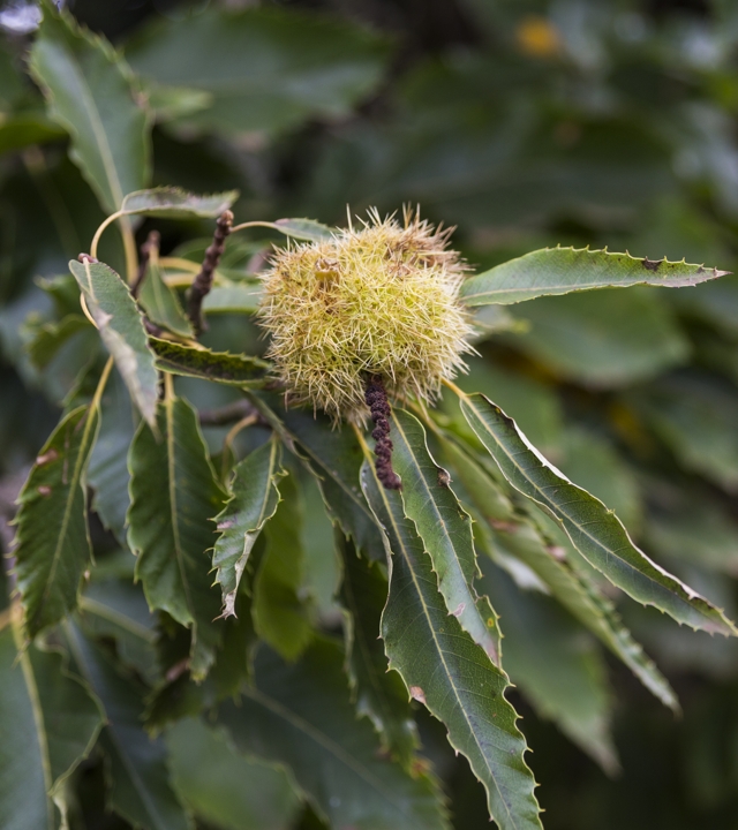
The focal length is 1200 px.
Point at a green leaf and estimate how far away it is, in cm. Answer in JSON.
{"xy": [177, 525], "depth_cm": 37.1}
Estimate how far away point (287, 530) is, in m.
0.393
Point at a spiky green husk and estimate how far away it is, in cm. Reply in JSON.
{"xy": [366, 314], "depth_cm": 33.3}
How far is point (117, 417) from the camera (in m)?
0.426
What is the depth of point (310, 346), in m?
0.335
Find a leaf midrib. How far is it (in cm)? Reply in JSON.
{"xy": [582, 529], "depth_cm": 32.5}
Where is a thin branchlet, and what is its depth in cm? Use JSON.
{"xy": [208, 271], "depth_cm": 36.8}
